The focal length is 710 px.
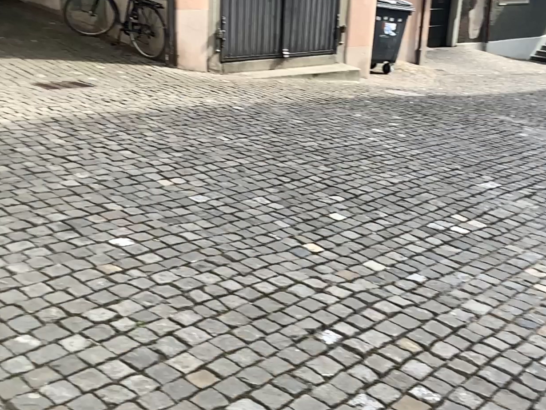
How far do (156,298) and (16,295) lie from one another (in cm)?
54

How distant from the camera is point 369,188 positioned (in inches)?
192

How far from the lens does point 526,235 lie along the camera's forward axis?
424 centimetres

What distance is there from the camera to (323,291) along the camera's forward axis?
10.4 feet

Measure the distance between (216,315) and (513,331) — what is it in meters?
1.25

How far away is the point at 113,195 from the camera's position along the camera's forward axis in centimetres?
412

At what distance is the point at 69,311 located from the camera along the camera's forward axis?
2.76 m

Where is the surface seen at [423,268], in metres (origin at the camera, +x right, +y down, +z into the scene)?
(0.76, 0.32, 3.58)

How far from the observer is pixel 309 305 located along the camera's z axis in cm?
302

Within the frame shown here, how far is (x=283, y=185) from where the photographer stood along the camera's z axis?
471 cm

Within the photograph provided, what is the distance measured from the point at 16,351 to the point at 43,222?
1.23 m

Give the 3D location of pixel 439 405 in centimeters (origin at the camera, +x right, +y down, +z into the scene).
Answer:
(56, 68, 239)

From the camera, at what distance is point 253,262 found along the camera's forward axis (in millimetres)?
3413

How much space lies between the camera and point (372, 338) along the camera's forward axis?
9.12ft

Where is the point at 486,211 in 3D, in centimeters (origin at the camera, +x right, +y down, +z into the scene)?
(141, 5, 462)
